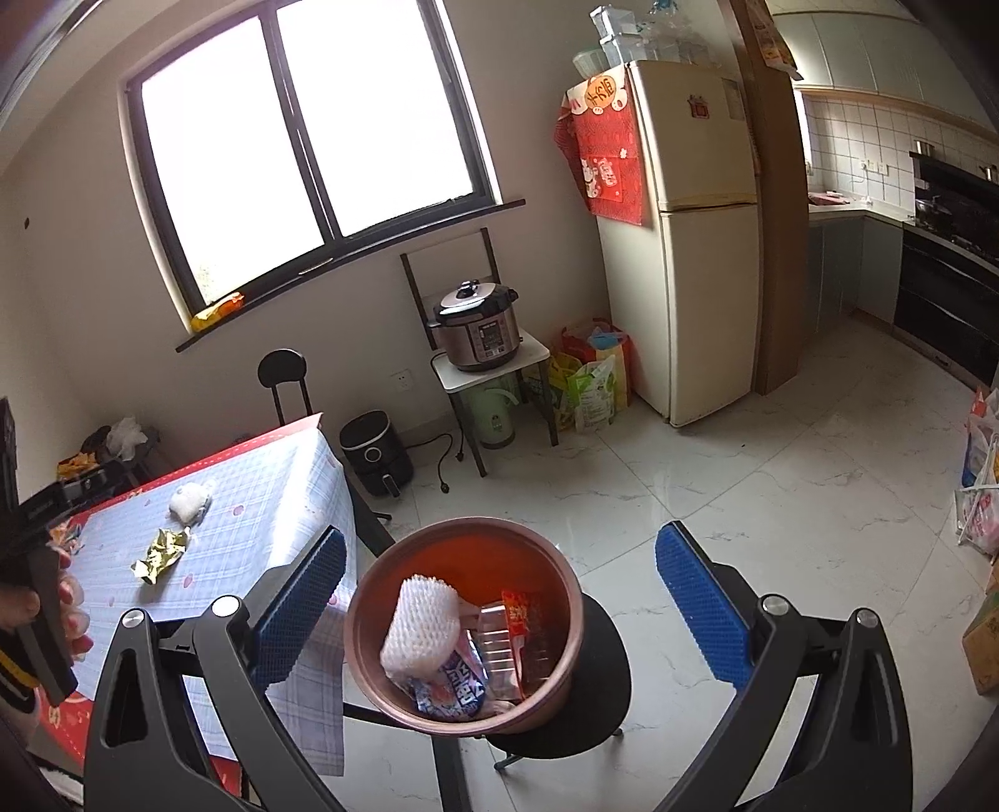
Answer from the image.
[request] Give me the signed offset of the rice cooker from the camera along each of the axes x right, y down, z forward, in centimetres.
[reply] -6.8, -27.1, 122.2
